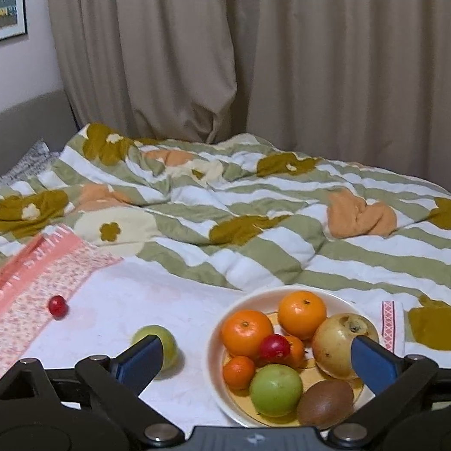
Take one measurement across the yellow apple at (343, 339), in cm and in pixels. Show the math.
Actual size ≈ 6.9 cm
Edges: (325, 373), (358, 315)
Size in pixels = √((358 - 325)² + (373 - 315)²) = 67 px
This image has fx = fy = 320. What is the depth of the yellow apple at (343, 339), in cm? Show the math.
Depth = focal length × actual size / size in pixels = 320 × 6.9 / 67 = 33.0 cm
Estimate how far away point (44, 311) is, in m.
0.421
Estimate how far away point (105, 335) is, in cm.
39.1
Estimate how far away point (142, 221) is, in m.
0.884
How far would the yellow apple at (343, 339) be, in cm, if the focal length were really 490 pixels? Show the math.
Depth = focal length × actual size / size in pixels = 490 × 6.9 / 67 = 50.5 cm
